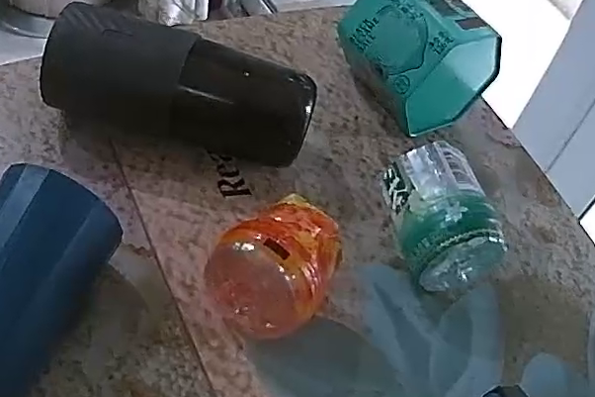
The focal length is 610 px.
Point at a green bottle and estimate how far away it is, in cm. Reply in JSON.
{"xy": [445, 218], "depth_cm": 34.1}
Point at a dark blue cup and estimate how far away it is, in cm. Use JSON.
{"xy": [44, 236], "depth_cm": 29.1}
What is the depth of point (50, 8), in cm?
160.1
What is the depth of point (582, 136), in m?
0.740
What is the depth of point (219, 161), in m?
0.422
